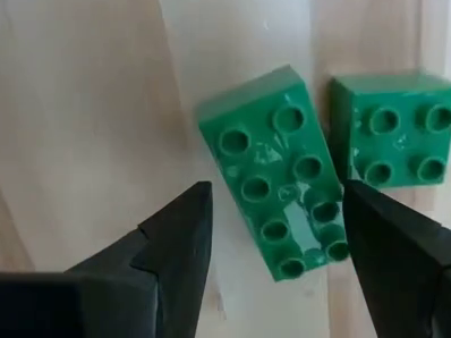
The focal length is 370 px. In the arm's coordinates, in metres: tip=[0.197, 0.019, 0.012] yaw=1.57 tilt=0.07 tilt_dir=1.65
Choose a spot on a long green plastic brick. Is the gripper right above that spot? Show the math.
Long green plastic brick: pixel (277, 202)
Going straight down, the gripper lands at: (277, 194)
Offset right in the image ≈ 0.000 m
Offset up in the image ≈ -0.003 m
Image right, in the arm's axes = (cos(yaw), sin(yaw)) = (cos(1.57), sin(1.57)) = (0.001, 1.000)
Image up, in the arm's axes = (-sin(yaw), cos(yaw)) = (-1.000, 0.001)
Move = offset right × image right + offset up × image up = 0.000 × (0.001, 1.000) + (-0.003) × (-1.000, 0.001) = (0.003, 0.000) m
New position = tip + move = (0.197, 0.019) + (0.003, 0.000) = (0.200, 0.019) m
Length of the move = √(0.003² + 0.000²) = 0.003 m
Lined up (within 0.02 m)? 0.003 < 0.02, so yes
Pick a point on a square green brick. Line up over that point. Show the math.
Square green brick: pixel (397, 142)
Going straight down, the gripper lands at: (277, 194)
Offset right in the image ≈ 0.036 m
Offset up in the image ≈ 0.015 m
Image right, in the arm's axes = (cos(yaw), sin(yaw)) = (cos(1.57), sin(1.57)) = (0.001, 1.000)
Image up, in the arm's axes = (-sin(yaw), cos(yaw)) = (-1.000, 0.001)
Move = offset right × image right + offset up × image up = 0.036 × (0.001, 1.000) + 0.015 × (-1.000, 0.001) = (-0.015, 0.036) m
New position = tip + move = (0.197, 0.019) + (-0.015, 0.036) = (0.182, 0.055) m
Length of the move = √((-0.015)² + 0.036²) = 0.039 m
Lined up before moving (within 0.02 m)? 0.039 ≥ 0.02, so no
